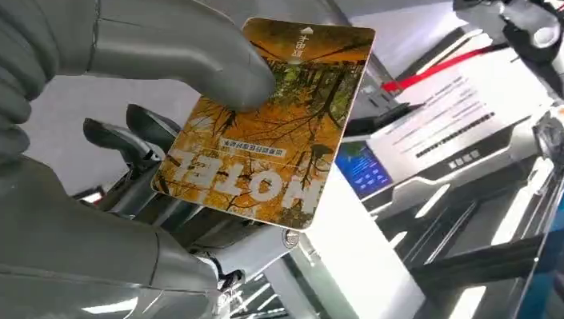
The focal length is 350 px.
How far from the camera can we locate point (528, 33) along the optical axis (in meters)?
1.579

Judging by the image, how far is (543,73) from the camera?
5.481ft

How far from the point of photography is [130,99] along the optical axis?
2.172 m

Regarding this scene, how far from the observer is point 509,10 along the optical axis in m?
1.571

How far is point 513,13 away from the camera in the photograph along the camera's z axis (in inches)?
61.68

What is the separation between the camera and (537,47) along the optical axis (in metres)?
1.585
